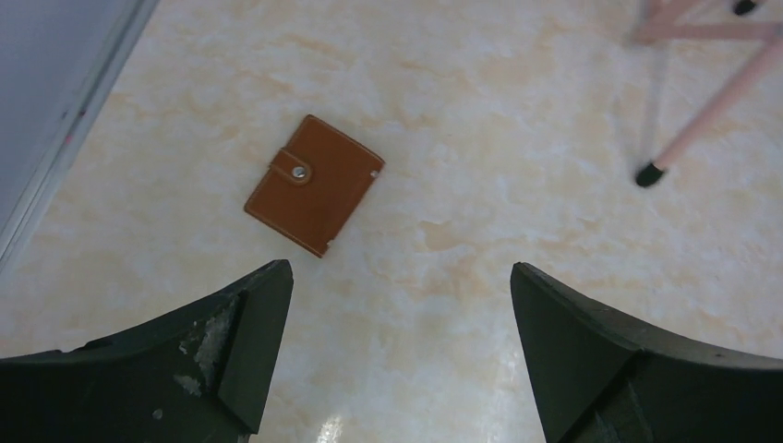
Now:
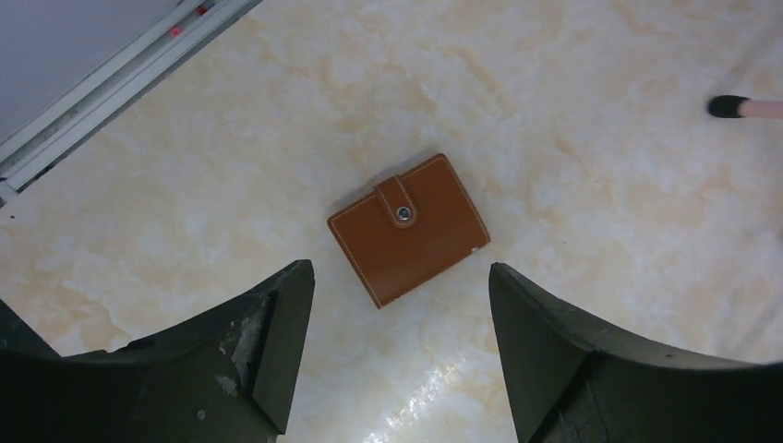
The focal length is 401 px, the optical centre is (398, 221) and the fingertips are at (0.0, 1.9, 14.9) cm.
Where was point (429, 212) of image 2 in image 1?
[321, 162]
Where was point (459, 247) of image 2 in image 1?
[363, 180]
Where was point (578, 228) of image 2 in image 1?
[455, 120]
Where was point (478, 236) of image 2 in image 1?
[374, 164]
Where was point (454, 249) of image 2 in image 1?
[360, 183]
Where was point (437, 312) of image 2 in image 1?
[373, 240]
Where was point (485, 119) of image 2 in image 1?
[334, 75]
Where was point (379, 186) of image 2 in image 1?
[272, 163]
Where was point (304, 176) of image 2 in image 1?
[212, 188]
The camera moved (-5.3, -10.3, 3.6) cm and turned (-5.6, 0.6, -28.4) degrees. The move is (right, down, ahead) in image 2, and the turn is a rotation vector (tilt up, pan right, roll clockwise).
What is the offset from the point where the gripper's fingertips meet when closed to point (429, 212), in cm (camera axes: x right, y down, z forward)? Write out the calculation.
Same point in image 1: (321, 162)
Lens distortion: small
With the camera's turn undone = (321, 162) rotated by (5.6, -0.6, 28.4) degrees = (363, 91)
Parallax in y = 91 - 212 = -121 px
Pixels from centre = 91 - 221 = -130 px
Depth = (focal length * move down - pixels from centre * move ahead) / parallax = (401 * (-10.3) - (-130) * 3.6) / (-121) = (-4130.3 - (-468)) / (-121) = -3662.3 / (-121) = 30.3 cm
Right of the camera = (x - centre x) * depth / focal length = (429 - 398) * 30.3 / 401 = 2.3 cm
Down from the camera = (y - centre y) * depth / focal length = (212 - 221) * 30.3 / 401 = -0.7 cm
Offset = (right, down, depth) - fingertips = (2.3, -0.7, 30.3) - (0.0, 1.9, 14.9) = (2.3, -2.6, 15.4) cm
Between the fingers? no
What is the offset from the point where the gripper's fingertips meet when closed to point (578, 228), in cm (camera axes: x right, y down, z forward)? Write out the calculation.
Same point in image 1: (455, 120)
Lens distortion: small
With the camera's turn undone = (455, 120) rotated by (5.6, -0.6, 28.4) degrees = (504, 119)
Parallax in y = 119 - 228 = -109 px
Pixels from centre = 119 - 221 = -102 px
Depth = (focal length * move down - pixels from centre * move ahead) / parallax = (401 * (-10.3) - (-102) * 3.6) / (-109) = (-4130.3 - (-367.2)) / (-109) = -3763.1 / (-109) = 34.5 cm
Right of the camera = (x - centre x) * depth / focal length = (578 - 398) * 34.5 / 401 = 15.5 cm
Down from the camera = (y - centre y) * depth / focal length = (228 - 221) * 34.5 / 401 = 0.6 cm
Offset = (right, down, depth) - fingertips = (15.5, 0.6, 34.5) - (0.0, 1.9, 14.9) = (15.5, -1.3, 19.6) cm
Between the fingers? no
